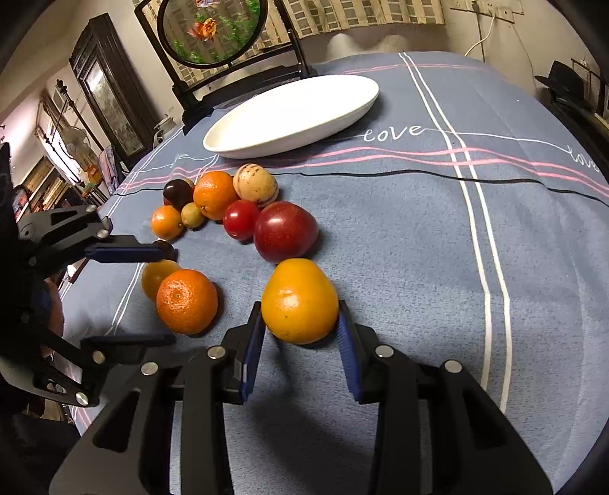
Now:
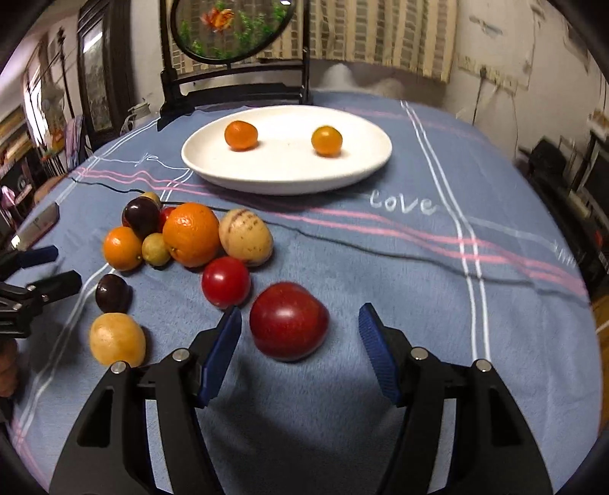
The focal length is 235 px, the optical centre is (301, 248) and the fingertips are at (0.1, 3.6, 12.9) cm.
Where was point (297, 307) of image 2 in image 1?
[285, 215]
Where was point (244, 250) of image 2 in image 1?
[252, 192]
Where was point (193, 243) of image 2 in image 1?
[214, 198]
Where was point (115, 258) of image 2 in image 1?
[161, 229]
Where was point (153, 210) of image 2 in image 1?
[186, 187]
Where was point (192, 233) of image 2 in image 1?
[212, 191]
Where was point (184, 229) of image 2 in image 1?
[206, 189]
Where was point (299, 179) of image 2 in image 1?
[295, 132]
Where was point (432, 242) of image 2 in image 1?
[422, 157]
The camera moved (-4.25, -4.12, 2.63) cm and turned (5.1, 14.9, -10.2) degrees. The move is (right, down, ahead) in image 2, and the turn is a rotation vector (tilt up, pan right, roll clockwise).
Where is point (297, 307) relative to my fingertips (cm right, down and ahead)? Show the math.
Same point in image 1: (285, 215)
Lens distortion: small
Corrected for the turn = (285, 215) rotated by (-5.1, -14.9, 10.2) degrees = (226, 227)
Disparity in y = 227 - 307 = -80 px
Pixels from centre = 227 - 248 = -21 px
Depth = (focal length · move down - pixels from centre · move ahead) / disparity = (235 · (-4.12) - (-21) · 2.63) / (-80) = (-968.2 - (-55.23)) / (-80) = -912.97 / (-80) = 11.4 cm
Right of the camera = (x - centre x) · depth / focal length = (297 - 301) · 11.4 / 235 = -0.2 cm
Down from the camera = (y - centre y) · depth / focal length = (307 - 248) · 11.4 / 235 = 2.9 cm
Offset = (right, down, depth) - fingertips = (-0.2, 2.9, 11.4) - (0.1, 3.6, 12.9) = (-0.3, -0.7, -1.5) cm
Between the fingers? maybe
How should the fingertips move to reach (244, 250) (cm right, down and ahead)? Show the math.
Same point in image 1: (252, 192)
Lens distortion: small
Corrected for the turn = (252, 192) rotated by (-5.1, -14.9, 10.2) degrees = (195, 196)
Disparity in y = 196 - 250 = -54 px
Pixels from centre = 196 - 248 = -52 px
Depth = (focal length · move down - pixels from centre · move ahead) / disparity = (235 · (-4.12) - (-52) · 2.63) / (-54) = (-968.2 - (-136.76)) / (-54) = -831.44 / (-54) = 15.4 cm
Right of the camera = (x - centre x) · depth / focal length = (244 - 301) · 15.4 / 235 = -3.7 cm
Down from the camera = (y - centre y) · depth / focal length = (250 - 248) · 15.4 / 235 = 0.1 cm
Offset = (right, down, depth) - fingertips = (-3.7, 0.1, 15.4) - (0.1, 3.6, 12.9) = (-3.8, -3.5, 2.5) cm
Between the fingers? no
